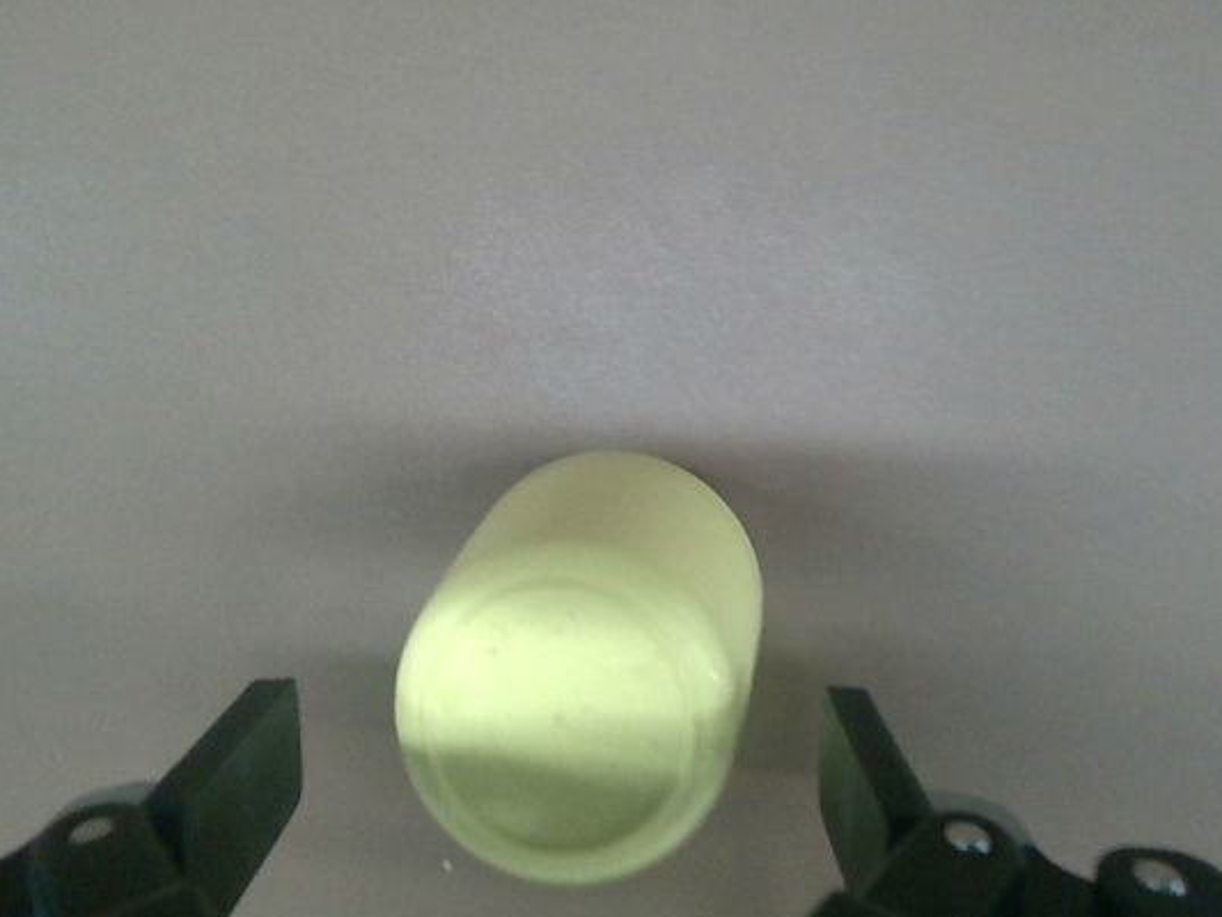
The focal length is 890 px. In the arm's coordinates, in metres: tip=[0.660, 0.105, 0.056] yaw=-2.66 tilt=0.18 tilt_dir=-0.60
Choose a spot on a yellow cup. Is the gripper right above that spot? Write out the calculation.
Yellow cup: at (578, 656)
Spot straight below the gripper: (568, 709)
Offset right in the image ≈ 0.006 m
Offset up in the image ≈ 0.016 m
Image right, in the arm's axes = (cos(yaw), sin(yaw)) = (cos(-2.66), sin(-2.66)) = (-0.886, -0.463)
Image up, in the arm's axes = (-sin(yaw), cos(yaw)) = (0.463, -0.886)
Move = offset right × image right + offset up × image up = 0.006 × (-0.886, -0.463) + 0.016 × (0.463, -0.886) = (0.002, -0.017) m
Target = tip + move = (0.660, 0.105) + (0.002, -0.017) = (0.662, 0.088) m
Length of the move = √(0.002² + (-0.017)²) = 0.017 m
Lined up (within 0.02 m)? 0.017 < 0.02, so yes
